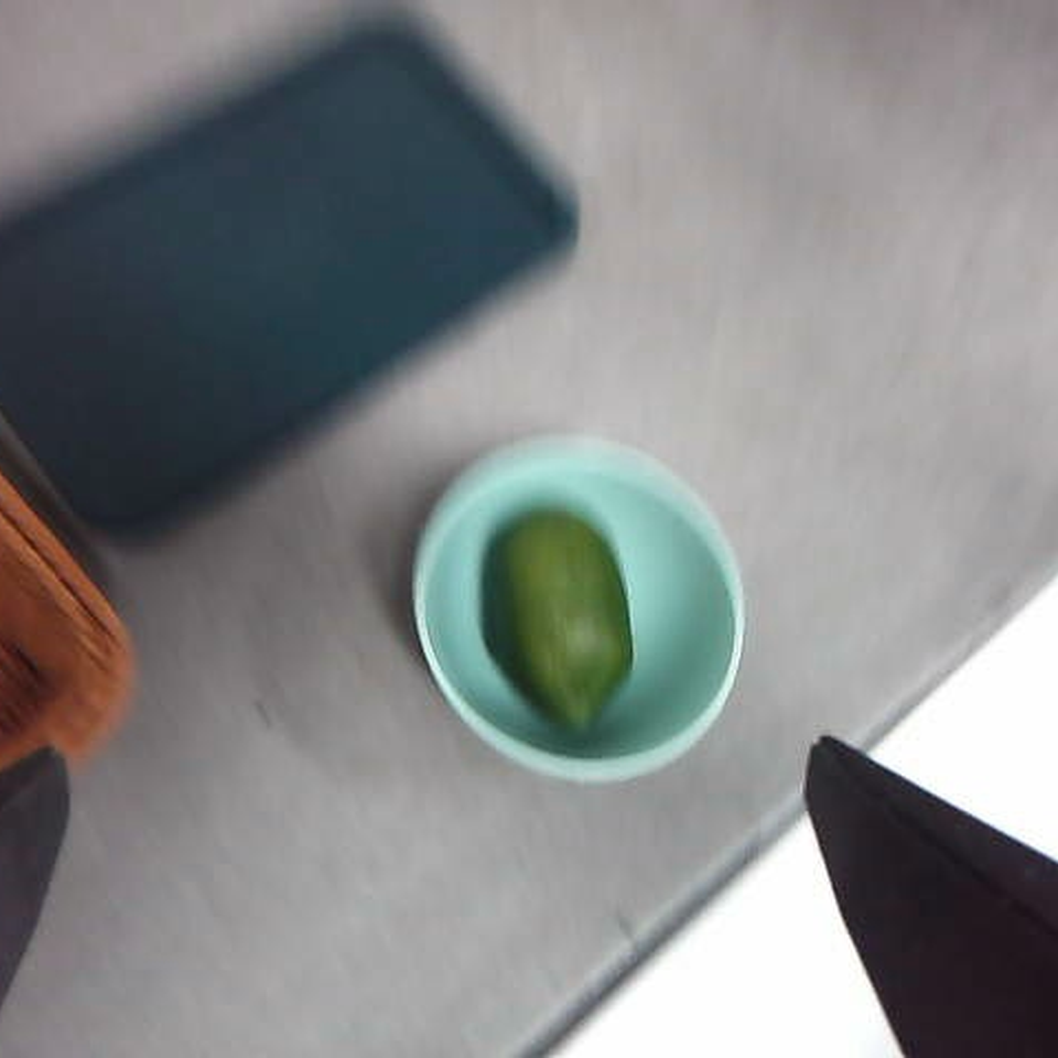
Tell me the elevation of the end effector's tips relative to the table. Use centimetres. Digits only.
27.4
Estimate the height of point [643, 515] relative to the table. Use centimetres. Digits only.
3.9
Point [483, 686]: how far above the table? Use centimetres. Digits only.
1.6
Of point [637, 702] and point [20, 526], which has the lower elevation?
point [637, 702]
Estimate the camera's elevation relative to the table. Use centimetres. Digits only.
40.0
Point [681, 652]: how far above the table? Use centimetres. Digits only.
3.1
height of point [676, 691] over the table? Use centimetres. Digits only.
3.5
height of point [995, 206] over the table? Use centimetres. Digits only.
0.0
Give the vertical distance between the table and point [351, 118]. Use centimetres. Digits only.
0.0
